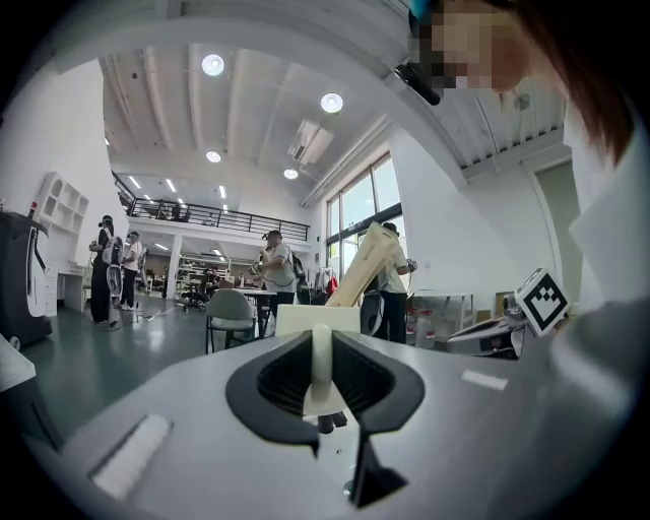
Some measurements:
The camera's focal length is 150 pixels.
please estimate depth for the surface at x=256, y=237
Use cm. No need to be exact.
581

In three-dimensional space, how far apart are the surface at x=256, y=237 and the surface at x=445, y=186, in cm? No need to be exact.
607

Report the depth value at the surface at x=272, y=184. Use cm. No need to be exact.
660

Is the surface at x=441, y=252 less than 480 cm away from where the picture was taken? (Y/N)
Y.

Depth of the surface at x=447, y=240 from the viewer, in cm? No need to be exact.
215

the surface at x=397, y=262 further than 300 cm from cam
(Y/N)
N.

